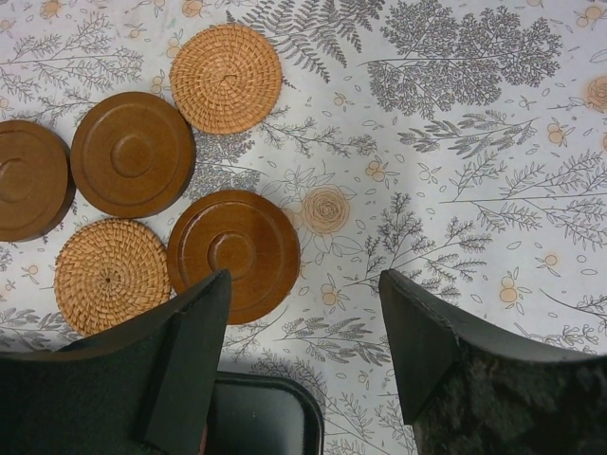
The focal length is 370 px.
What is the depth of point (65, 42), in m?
0.343
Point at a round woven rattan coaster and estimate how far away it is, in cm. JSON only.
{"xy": [110, 274], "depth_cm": 31.6}
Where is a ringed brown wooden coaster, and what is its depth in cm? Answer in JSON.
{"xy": [36, 187], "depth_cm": 32.6}
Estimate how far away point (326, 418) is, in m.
0.294
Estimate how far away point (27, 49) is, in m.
0.346
